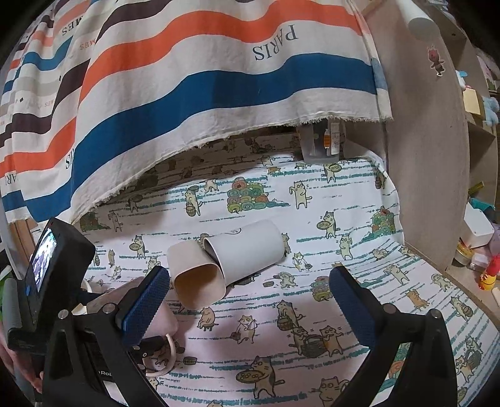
1. From this photo, how wide is the white cup @ (245, 250)? Reply in plain English.
For the white cup @ (245, 250), the width is 0.071 metres.
2. How much distance separates the camera from the white cup @ (245, 250)? Reply in plain English.
The white cup @ (245, 250) lies at roughly 0.271 metres from the camera.
3. Say the depth of the cat-print cloth @ (277, 341). Reply in plain English.
By my estimate, the cat-print cloth @ (277, 341) is 0.176 metres from the camera.
